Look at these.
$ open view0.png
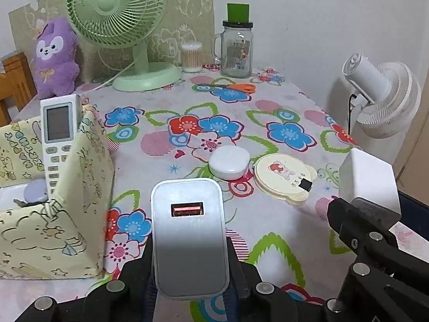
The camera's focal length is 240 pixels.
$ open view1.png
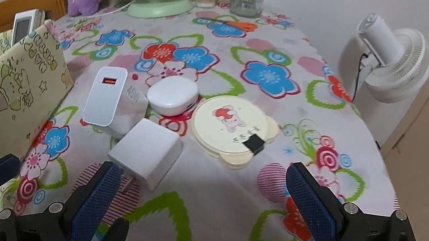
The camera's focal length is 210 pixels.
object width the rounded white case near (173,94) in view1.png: 0.053 m.
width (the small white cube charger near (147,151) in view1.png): 0.044 m.
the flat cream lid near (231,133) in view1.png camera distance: 0.180 m.
